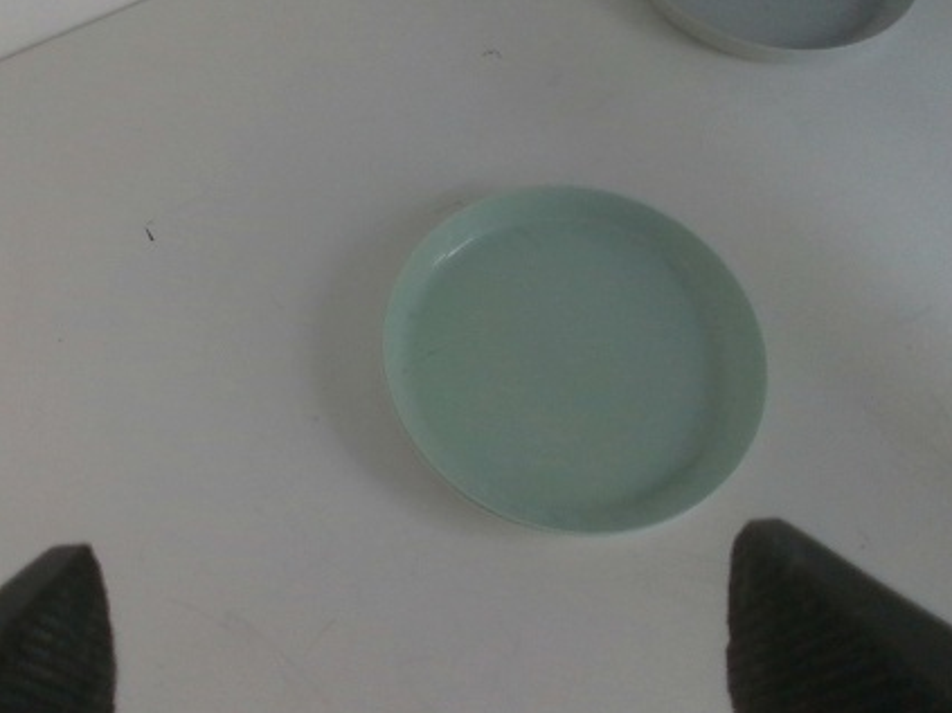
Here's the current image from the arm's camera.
### Left of the end effector or right of it, where's the green bowl at (577, 343)?
Right

